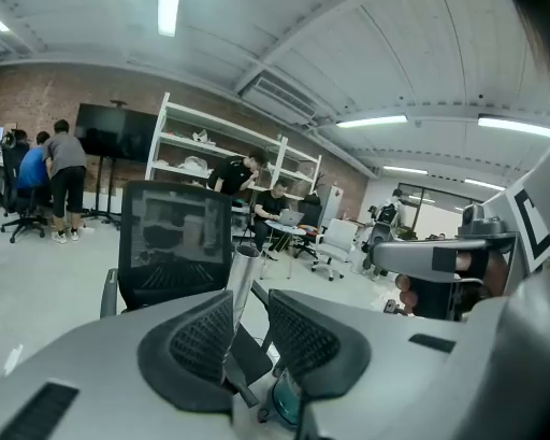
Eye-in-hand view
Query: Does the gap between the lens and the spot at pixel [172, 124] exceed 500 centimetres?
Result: no
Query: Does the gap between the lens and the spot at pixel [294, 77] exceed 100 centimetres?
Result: yes
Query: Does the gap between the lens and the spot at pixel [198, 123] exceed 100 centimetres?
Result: yes
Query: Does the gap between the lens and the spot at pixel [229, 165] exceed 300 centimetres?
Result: no
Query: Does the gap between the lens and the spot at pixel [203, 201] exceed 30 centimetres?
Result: yes
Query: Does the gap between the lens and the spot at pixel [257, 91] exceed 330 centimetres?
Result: no
